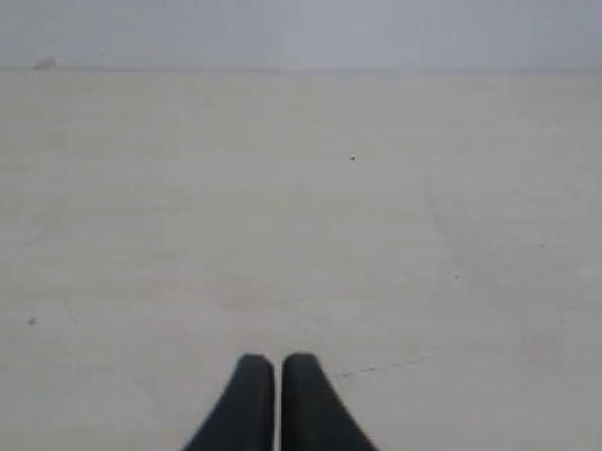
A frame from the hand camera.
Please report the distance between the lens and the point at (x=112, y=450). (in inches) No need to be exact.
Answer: 12 in
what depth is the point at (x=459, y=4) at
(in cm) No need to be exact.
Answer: 64 cm
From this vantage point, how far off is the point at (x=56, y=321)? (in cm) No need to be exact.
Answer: 37 cm
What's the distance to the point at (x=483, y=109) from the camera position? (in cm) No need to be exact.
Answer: 60 cm
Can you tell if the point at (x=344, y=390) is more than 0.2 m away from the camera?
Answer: Yes
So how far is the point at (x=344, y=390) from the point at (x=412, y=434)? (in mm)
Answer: 39 mm
